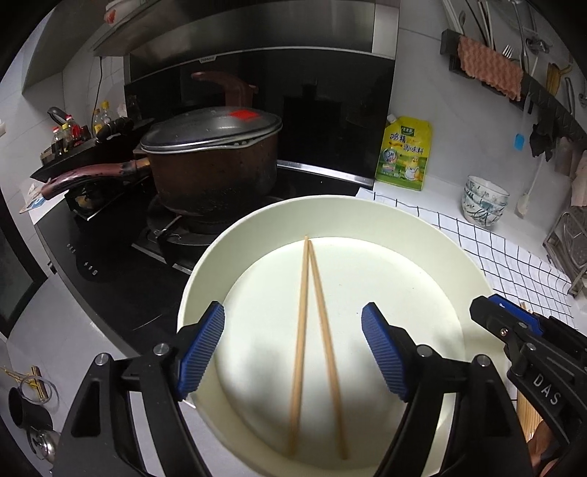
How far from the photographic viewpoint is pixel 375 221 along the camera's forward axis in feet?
0.903

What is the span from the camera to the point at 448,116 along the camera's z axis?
0.379m

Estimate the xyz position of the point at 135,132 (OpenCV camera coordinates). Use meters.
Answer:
(-0.328, -0.237, 0.336)

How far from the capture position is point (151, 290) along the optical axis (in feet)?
0.810

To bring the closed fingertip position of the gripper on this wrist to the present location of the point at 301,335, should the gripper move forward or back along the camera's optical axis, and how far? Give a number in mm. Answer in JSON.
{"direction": "forward", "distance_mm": 63}

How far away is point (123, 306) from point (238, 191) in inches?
8.38

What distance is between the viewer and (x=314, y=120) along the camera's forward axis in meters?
0.450

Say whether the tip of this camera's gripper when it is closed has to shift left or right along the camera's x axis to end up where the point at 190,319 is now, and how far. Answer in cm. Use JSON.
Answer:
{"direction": "left", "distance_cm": 7.5}

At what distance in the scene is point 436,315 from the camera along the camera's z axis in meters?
0.211

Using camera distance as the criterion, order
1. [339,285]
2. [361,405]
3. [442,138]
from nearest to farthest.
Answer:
[361,405], [339,285], [442,138]

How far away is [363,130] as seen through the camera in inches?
16.71

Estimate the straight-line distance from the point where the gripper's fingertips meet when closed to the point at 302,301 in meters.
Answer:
0.092

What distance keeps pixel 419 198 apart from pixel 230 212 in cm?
43.5

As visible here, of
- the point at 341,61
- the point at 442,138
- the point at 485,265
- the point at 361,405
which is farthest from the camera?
the point at 442,138

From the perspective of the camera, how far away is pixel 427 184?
0.498m

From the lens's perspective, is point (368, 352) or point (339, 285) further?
point (339, 285)

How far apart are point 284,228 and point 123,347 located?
24.4cm

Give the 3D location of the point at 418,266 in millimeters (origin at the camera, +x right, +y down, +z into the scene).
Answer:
(165, 27, 264)

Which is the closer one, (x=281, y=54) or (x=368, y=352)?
(x=368, y=352)

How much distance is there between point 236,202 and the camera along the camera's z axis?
10.28 inches

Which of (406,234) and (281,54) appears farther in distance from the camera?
(281,54)

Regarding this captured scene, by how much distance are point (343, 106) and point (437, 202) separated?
0.317 m

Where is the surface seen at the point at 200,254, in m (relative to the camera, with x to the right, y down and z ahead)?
(-0.116, 0.011, 0.265)

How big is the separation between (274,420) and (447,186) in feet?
2.024

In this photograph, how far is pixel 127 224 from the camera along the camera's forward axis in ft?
1.139

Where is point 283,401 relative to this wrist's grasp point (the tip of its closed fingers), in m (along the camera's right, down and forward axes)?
(-0.007, 0.089, 0.018)

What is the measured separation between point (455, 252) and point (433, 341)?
0.351ft
